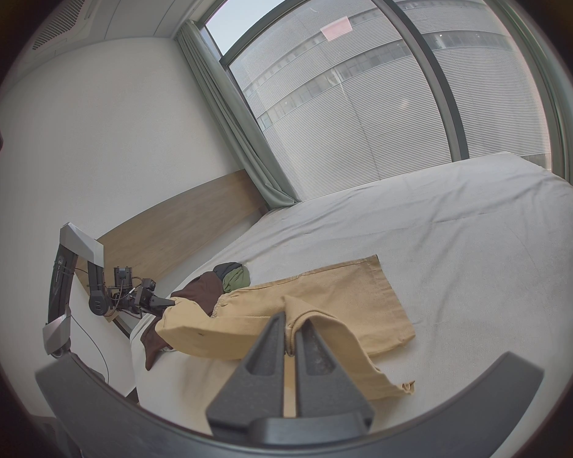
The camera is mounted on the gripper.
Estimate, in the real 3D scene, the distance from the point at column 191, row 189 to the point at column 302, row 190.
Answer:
0.908 meters
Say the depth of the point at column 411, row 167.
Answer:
0.874 meters
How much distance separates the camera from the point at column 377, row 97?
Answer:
0.778 meters
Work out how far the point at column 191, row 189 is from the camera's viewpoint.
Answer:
1.012 meters
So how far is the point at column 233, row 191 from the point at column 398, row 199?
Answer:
1.173 meters
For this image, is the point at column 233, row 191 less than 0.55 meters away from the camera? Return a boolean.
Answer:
False
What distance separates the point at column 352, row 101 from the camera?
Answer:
0.870 meters
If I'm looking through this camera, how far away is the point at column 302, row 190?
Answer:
1.396 meters
